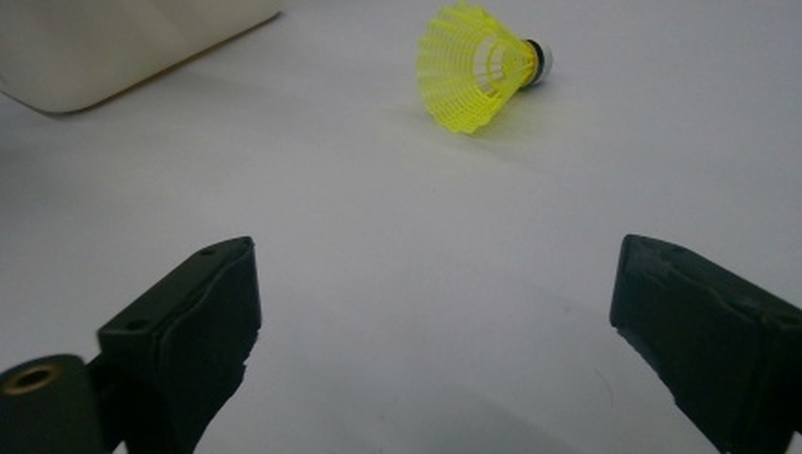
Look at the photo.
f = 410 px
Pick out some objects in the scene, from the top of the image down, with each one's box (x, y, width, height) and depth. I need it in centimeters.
1. yellow shuttlecock: [416, 0, 136, 132]; 24.2 cm
2. white plastic container: [0, 0, 280, 114]; 27.3 cm

